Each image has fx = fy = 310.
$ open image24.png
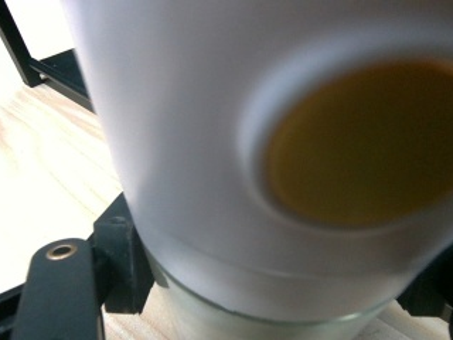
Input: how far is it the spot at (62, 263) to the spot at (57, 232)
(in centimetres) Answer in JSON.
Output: {"estimate_cm": 9.9}
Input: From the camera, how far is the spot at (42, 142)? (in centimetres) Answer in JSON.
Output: {"estimate_cm": 19.9}
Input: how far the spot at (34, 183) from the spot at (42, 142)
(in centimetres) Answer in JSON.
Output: {"estimate_cm": 3.7}
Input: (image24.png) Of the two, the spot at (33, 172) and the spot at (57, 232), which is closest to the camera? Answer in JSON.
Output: {"estimate": "spot at (57, 232)"}
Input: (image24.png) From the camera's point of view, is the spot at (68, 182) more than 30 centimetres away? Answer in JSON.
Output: {"estimate": false}
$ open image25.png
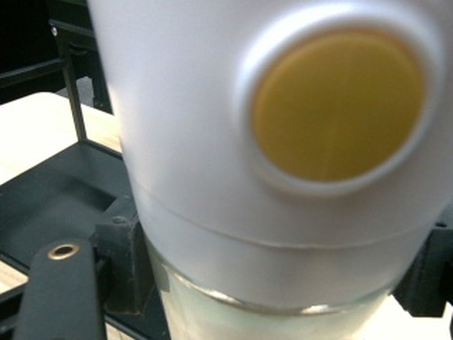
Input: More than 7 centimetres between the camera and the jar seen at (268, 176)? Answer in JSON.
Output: {"estimate": false}
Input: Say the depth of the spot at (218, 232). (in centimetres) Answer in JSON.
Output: {"estimate_cm": 5.5}
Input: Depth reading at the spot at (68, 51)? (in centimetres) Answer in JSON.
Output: {"estimate_cm": 34.6}
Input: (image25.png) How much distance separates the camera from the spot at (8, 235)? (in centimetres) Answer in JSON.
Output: {"estimate_cm": 30.4}
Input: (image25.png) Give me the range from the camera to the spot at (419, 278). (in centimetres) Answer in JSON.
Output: {"estimate_cm": 7.3}
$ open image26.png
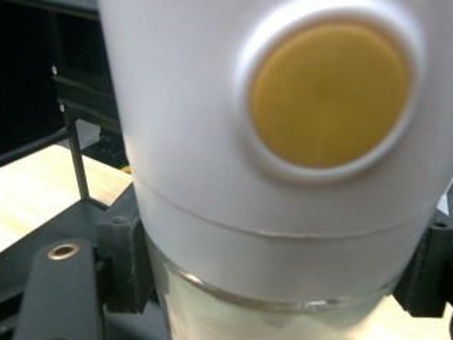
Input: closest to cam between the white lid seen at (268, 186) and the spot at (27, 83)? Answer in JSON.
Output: {"estimate": "white lid seen at (268, 186)"}
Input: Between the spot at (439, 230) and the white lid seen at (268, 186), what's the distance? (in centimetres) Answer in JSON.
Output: {"estimate_cm": 4.9}
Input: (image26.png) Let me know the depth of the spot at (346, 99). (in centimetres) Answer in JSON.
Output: {"estimate_cm": 4.0}
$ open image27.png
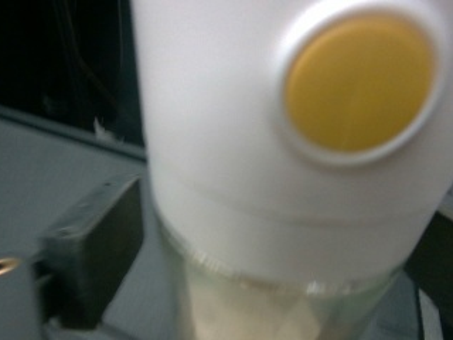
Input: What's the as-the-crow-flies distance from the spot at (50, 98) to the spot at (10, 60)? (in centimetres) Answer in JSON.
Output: {"estimate_cm": 21.7}
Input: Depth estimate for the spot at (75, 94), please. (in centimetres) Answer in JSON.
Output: {"estimate_cm": 141.9}
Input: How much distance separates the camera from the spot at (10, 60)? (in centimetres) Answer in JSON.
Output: {"estimate_cm": 133.0}
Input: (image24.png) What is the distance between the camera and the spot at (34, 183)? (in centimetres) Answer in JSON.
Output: {"estimate_cm": 17.4}
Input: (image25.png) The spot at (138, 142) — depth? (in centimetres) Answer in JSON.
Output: {"estimate_cm": 5.4}
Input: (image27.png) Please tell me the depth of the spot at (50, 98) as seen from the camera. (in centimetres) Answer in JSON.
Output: {"estimate_cm": 148.7}
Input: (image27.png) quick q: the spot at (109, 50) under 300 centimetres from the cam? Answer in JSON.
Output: {"estimate": true}
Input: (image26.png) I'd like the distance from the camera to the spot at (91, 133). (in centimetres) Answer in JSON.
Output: {"estimate_cm": 190.8}
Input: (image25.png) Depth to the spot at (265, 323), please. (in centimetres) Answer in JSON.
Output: {"estimate_cm": 6.7}
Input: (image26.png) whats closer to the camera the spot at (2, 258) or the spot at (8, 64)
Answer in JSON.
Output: {"estimate": "spot at (8, 64)"}
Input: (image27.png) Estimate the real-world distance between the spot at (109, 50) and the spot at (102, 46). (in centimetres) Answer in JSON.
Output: {"estimate_cm": 3.4}
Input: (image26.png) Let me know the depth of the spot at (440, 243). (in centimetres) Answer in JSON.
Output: {"estimate_cm": 7.0}
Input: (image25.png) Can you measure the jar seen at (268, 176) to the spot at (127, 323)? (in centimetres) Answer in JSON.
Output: {"estimate_cm": 26.8}
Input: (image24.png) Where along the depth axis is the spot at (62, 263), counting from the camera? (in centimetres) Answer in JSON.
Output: {"estimate_cm": 6.5}
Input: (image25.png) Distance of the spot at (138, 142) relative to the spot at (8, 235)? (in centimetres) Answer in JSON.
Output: {"estimate_cm": 32.5}
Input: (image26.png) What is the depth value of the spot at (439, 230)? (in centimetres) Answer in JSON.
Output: {"estimate_cm": 6.9}
